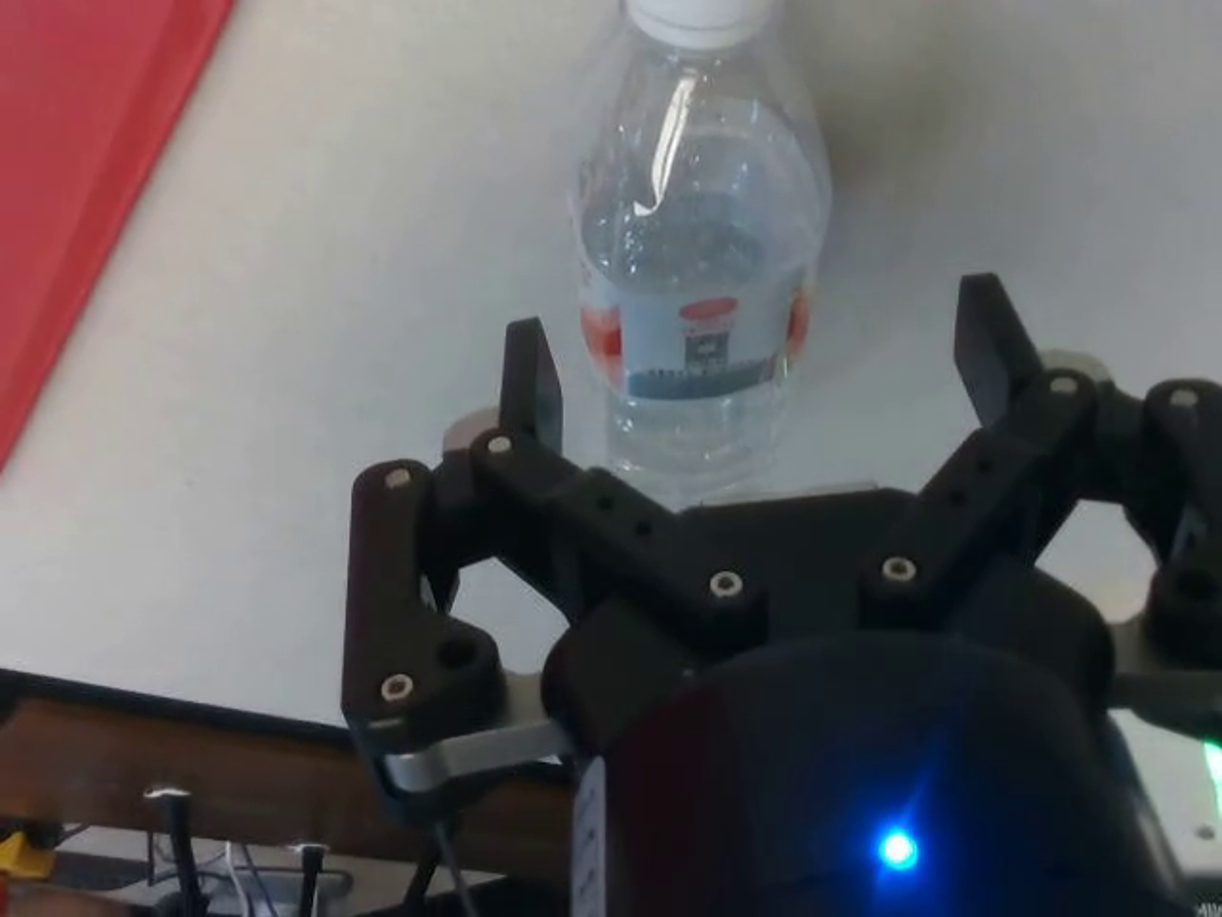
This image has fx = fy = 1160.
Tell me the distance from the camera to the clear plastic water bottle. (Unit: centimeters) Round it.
26

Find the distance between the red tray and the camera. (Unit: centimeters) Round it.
29

